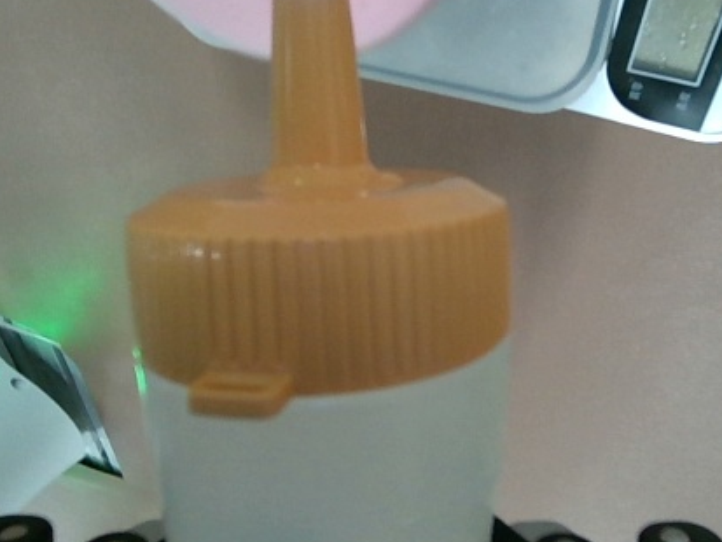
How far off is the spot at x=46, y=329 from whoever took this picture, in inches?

20.2 inches or so.

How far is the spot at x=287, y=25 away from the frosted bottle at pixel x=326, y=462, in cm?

They're about 13.9 centimetres apart.

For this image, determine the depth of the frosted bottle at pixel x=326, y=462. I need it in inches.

3.2 inches, roughly.

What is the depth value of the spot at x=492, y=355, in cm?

32.0 centimetres or so.

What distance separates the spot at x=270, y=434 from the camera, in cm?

Roughly 8.0 centimetres.

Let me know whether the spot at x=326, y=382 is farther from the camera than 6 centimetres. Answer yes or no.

yes

